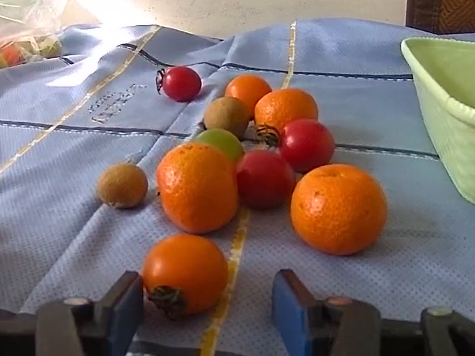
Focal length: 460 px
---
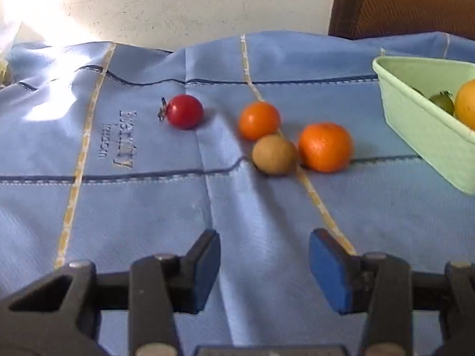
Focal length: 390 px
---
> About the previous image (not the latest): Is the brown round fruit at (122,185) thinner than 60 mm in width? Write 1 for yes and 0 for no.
1
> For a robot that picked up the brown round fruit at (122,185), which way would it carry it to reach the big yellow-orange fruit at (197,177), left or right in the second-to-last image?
Right
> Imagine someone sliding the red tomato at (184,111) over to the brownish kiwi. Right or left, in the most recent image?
Right
